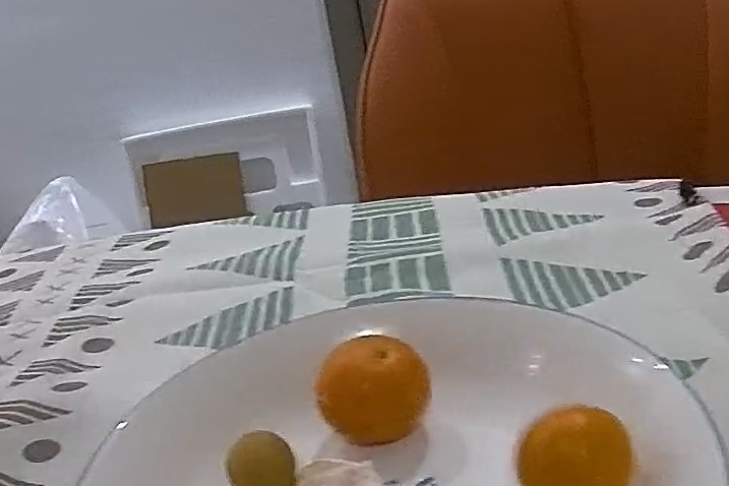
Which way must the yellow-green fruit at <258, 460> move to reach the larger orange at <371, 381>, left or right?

right

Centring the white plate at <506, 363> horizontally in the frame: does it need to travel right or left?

left

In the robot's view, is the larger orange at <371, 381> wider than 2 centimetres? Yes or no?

yes

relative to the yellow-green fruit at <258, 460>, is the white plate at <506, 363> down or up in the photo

up

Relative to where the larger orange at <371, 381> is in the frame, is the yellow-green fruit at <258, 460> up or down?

down

